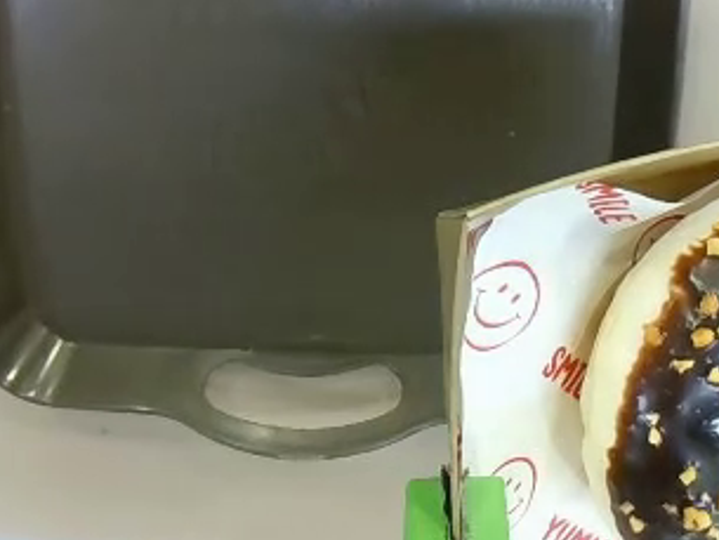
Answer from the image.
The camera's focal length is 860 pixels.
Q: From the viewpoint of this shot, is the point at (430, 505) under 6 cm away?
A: No
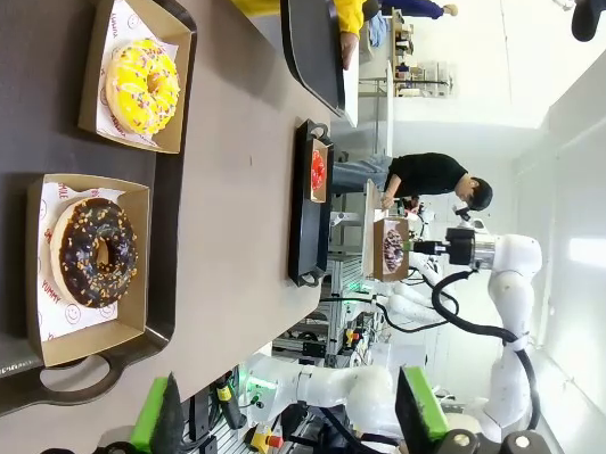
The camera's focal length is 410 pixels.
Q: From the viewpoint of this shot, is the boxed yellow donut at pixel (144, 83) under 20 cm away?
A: No
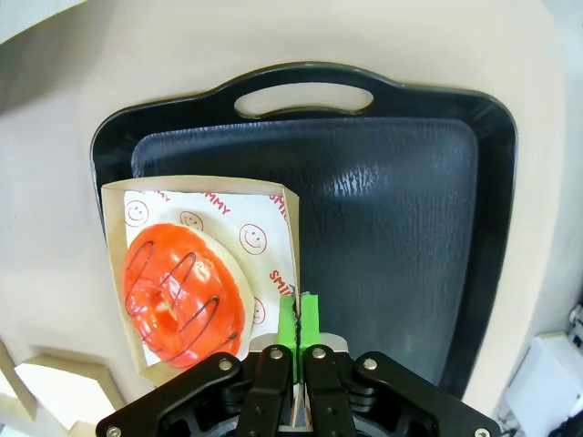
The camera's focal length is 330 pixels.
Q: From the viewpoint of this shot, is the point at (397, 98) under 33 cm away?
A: Yes
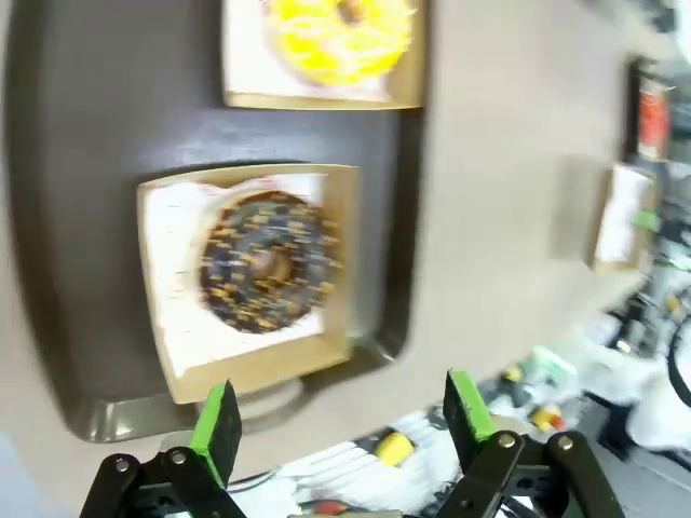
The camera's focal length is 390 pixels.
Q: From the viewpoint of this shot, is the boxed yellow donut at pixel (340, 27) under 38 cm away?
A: Yes
